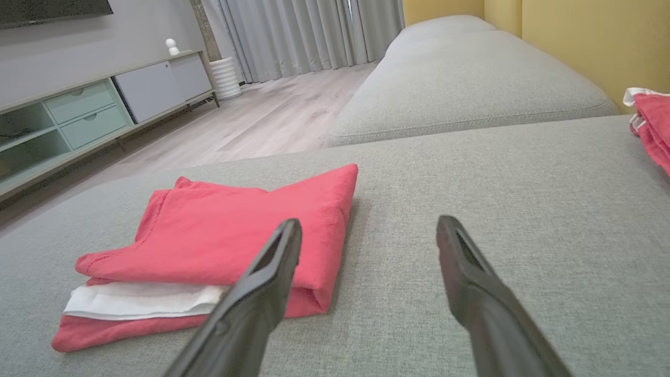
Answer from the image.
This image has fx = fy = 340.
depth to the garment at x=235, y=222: 26.3 cm
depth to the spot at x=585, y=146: 31.5 cm
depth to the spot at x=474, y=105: 59.6 cm
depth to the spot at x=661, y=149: 24.1 cm
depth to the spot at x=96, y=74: 244.1 cm
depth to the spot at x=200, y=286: 23.9 cm
